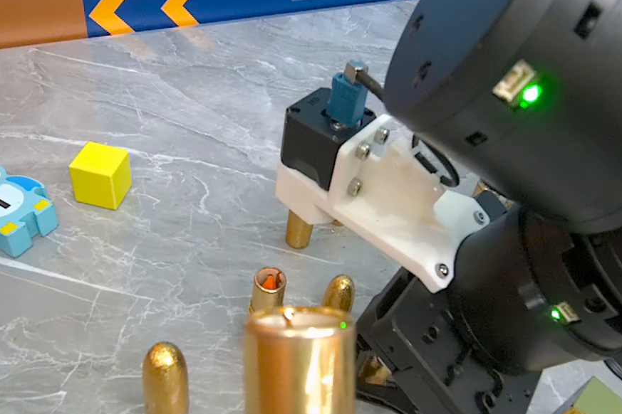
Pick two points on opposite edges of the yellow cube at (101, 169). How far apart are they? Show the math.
Actual span: about 3.9 cm
Opposite edges: (94, 204), (106, 146)
Span in the image = sqrt((106 - 94)^2 + (204 - 146)^2) = 59 px
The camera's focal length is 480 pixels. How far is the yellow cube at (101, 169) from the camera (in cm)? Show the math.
Depth = focal length * actual span / span in the image = 480 * 3.9 / 59 = 31.7 cm
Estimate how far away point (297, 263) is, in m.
0.333
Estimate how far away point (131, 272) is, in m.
0.305
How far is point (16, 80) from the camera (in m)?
0.423
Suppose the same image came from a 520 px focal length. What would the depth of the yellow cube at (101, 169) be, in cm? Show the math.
Depth = focal length * actual span / span in the image = 520 * 3.9 / 59 = 34.4 cm
